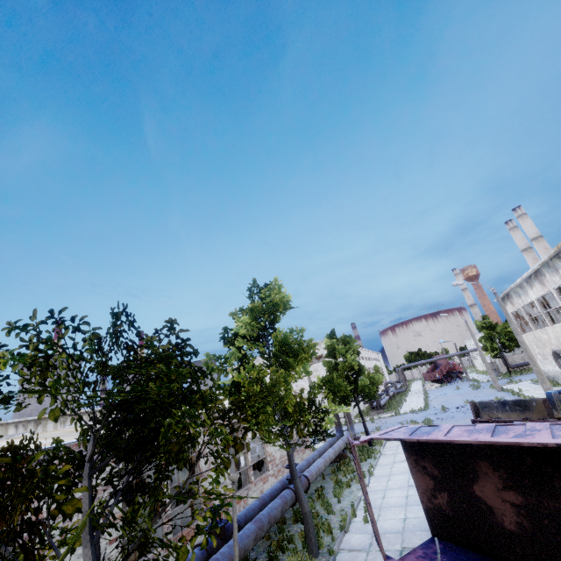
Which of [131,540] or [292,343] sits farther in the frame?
[292,343]

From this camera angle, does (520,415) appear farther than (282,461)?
No

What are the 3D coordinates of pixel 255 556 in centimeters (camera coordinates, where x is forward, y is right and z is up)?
(996, -89, -979)

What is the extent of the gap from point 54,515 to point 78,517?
20.6 ft

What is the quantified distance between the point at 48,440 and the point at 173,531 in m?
8.13

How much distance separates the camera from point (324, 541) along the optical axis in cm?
984

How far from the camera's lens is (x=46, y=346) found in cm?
475

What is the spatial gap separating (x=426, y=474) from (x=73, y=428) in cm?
1488

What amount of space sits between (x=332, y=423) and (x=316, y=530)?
3.69 metres

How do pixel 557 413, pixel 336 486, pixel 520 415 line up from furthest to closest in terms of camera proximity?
pixel 336 486
pixel 520 415
pixel 557 413

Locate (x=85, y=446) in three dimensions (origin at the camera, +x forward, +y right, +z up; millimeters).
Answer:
(4102, -2852, -2429)

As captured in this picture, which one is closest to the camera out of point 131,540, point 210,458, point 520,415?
point 131,540

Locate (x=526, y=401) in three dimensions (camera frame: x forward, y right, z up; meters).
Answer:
(10.37, 9.09, -4.49)

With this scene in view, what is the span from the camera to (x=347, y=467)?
16.6 m

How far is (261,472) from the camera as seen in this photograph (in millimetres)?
17672

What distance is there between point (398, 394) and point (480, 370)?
2832 centimetres

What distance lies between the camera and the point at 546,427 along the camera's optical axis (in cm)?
571

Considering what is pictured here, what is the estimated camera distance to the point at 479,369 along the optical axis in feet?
229

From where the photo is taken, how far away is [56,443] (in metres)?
5.64

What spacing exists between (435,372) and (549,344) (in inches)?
1330

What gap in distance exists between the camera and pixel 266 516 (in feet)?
32.5

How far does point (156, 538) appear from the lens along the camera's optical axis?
3.57 meters

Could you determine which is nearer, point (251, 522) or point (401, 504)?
point (251, 522)
